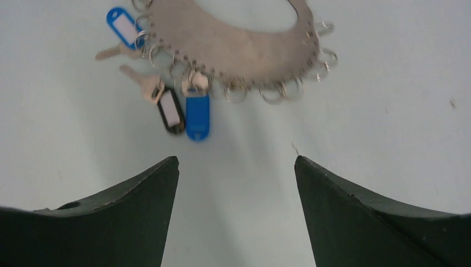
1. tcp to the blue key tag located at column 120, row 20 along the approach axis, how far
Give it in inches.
About 6.0in
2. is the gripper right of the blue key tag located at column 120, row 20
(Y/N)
Y
